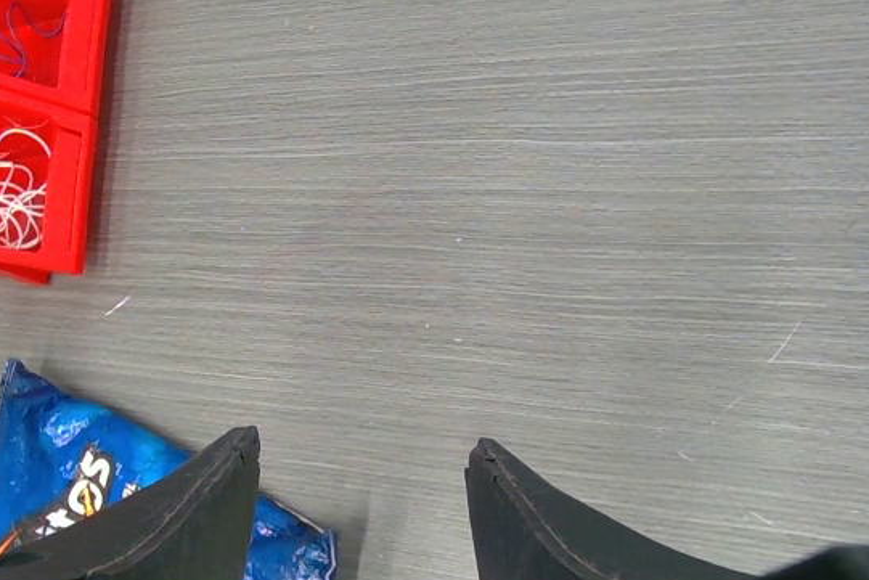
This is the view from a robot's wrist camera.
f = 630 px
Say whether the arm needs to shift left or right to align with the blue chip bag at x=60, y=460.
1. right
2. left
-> 2
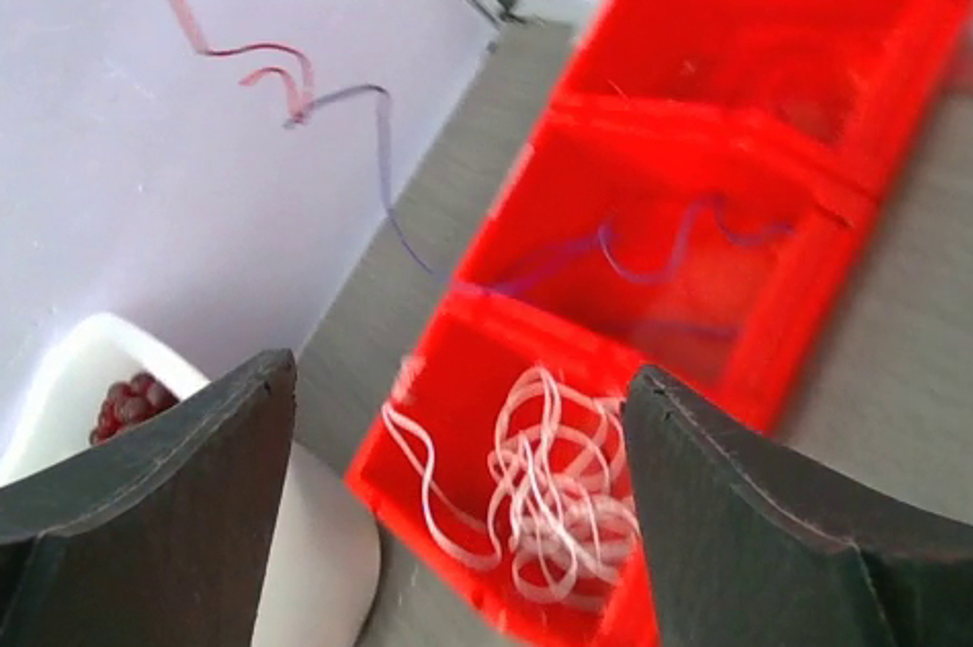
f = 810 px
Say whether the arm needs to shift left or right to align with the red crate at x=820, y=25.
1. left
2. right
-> 2
